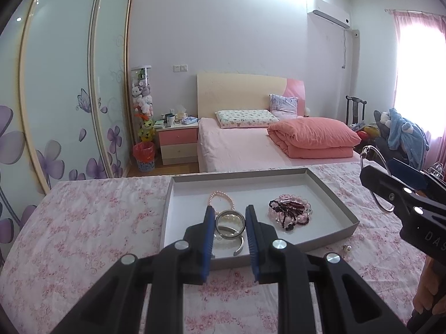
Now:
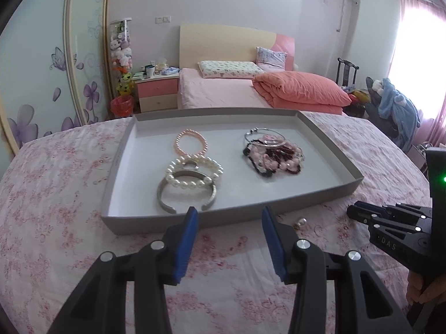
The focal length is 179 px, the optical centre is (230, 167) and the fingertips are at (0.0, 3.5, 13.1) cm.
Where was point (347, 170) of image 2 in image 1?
[347, 217]
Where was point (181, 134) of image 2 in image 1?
[212, 195]
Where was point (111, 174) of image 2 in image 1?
[162, 228]
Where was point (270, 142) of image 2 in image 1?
[285, 201]
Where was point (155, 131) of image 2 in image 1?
[190, 191]
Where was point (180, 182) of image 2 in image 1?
[216, 235]
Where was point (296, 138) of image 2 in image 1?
[306, 193]
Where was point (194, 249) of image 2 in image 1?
[228, 282]
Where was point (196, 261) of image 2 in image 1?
[230, 290]
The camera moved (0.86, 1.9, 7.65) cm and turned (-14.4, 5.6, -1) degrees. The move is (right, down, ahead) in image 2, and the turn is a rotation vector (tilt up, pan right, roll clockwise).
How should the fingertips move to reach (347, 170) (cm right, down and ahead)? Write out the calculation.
Same point in image 1: (347, 217)
Lens distortion: too large to triangulate
Depth: about 23.5 cm
Right of the camera: about 18.2 cm
Down from the camera: about 0.4 cm
From the fingertips = (right, down, depth) - fingertips = (18.2, 0.4, 23.5) - (0.0, 3.5, 13.1) = (18.2, -3.1, 10.4) cm
Would the fingertips close on that exact spot? no
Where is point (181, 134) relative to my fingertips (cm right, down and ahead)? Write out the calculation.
Same point in image 1: (212, 195)
Lens distortion: too large to triangulate
Depth: about 28.2 cm
Right of the camera: about -8.1 cm
Down from the camera: about -5.5 cm
From the fingertips = (right, down, depth) - fingertips = (-8.1, -5.5, 28.2) - (0.0, 3.5, 13.1) = (-8.1, -9.0, 15.1) cm
Would the fingertips close on that exact spot? no
